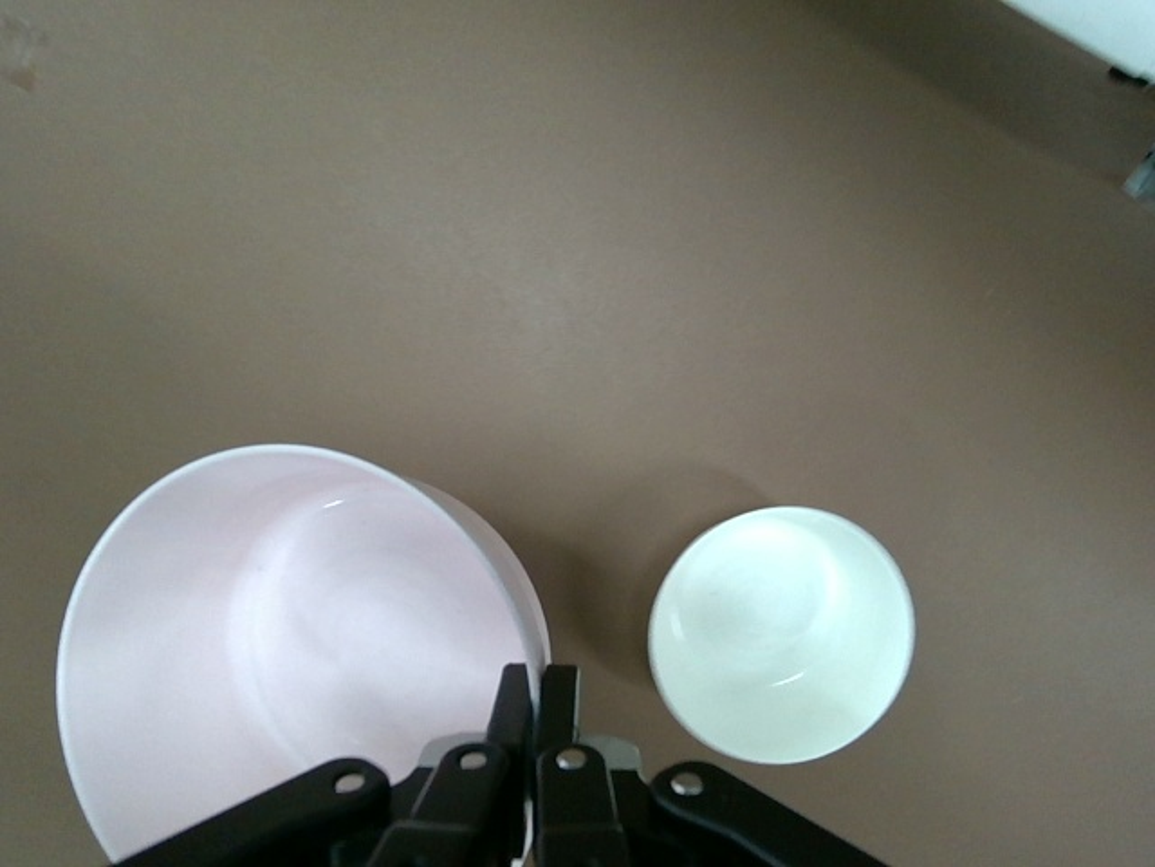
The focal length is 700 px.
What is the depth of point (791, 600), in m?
0.35
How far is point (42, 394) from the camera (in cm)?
34.3
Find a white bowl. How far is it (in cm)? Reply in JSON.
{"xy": [780, 631], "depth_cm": 35.5}
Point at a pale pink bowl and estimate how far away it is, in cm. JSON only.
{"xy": [289, 631], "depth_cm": 20.7}
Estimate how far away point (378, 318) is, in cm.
34.6
